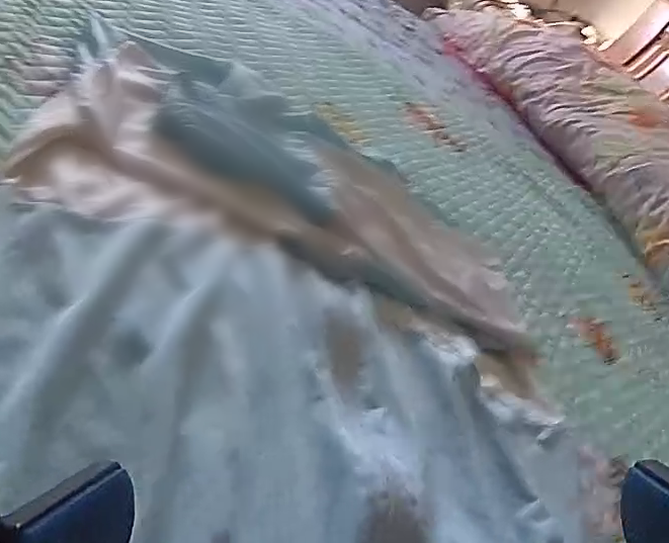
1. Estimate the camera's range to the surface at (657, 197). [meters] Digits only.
1.271
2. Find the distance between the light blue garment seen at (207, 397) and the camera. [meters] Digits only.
0.334
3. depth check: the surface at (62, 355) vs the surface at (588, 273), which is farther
surface at (588, 273)
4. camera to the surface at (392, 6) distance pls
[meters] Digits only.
1.738
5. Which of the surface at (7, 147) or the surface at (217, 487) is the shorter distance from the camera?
surface at (217, 487)
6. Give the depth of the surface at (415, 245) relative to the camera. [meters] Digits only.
0.606
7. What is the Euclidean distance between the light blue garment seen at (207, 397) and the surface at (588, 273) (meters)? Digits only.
0.745
